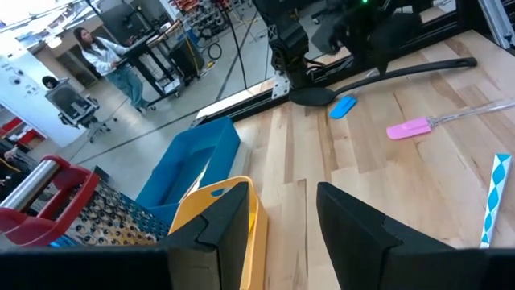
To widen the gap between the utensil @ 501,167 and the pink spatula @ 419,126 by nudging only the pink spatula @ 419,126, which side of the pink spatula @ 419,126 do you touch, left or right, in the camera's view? right
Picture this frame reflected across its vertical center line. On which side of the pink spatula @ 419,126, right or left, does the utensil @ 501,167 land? left
